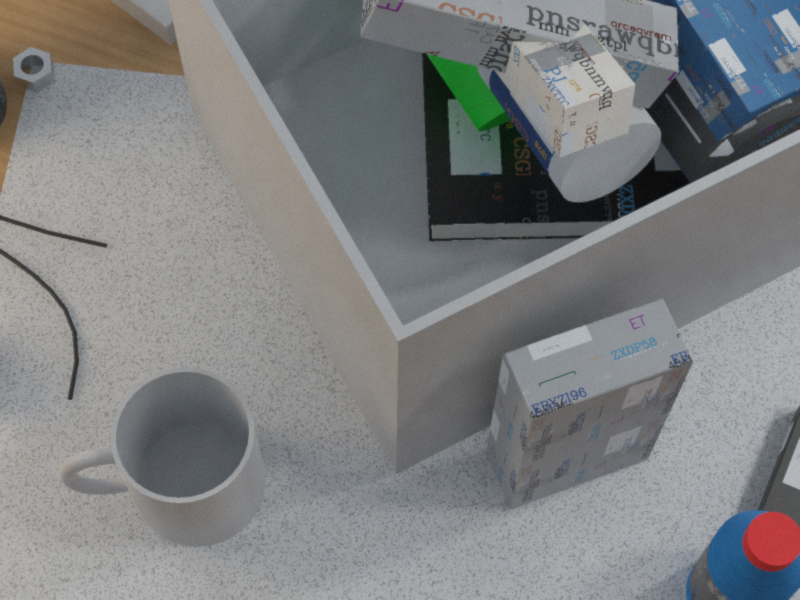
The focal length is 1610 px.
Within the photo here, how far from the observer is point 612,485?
101.7 centimetres

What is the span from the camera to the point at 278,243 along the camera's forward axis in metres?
1.04

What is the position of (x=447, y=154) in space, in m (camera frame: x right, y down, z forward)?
(0.032, -0.098, 1.081)

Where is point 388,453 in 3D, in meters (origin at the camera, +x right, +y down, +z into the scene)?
(-0.007, 0.096, 1.010)

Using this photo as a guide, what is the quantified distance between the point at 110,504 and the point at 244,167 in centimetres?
22.8

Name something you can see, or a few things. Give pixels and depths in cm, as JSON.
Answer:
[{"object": "box", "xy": [585, 402], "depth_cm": 86.4}]

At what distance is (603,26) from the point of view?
916mm

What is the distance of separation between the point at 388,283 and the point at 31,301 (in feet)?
0.78

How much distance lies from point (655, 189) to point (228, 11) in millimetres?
304

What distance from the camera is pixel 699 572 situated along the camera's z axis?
945 mm

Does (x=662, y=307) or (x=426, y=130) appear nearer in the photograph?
(x=662, y=307)

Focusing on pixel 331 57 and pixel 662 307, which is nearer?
pixel 662 307

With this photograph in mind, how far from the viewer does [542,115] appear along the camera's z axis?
0.90 m

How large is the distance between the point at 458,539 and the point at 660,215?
0.26 meters

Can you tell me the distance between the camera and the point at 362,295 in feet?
2.79

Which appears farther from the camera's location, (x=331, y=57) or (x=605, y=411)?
(x=331, y=57)

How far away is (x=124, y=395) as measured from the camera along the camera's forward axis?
1039 mm

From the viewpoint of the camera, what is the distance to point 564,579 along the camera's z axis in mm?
992
